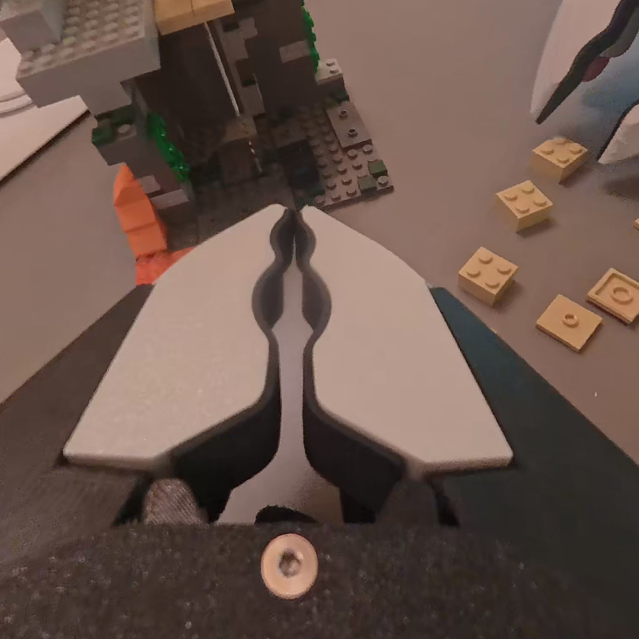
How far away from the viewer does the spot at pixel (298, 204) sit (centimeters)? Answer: 21.9 cm
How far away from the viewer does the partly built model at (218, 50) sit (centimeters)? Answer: 21.4 cm
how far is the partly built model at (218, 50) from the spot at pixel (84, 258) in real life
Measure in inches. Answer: 5.0 in
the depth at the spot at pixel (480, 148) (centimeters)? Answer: 22.4 cm
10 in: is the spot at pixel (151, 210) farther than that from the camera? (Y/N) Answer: N
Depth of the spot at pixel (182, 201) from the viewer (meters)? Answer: 0.213 m
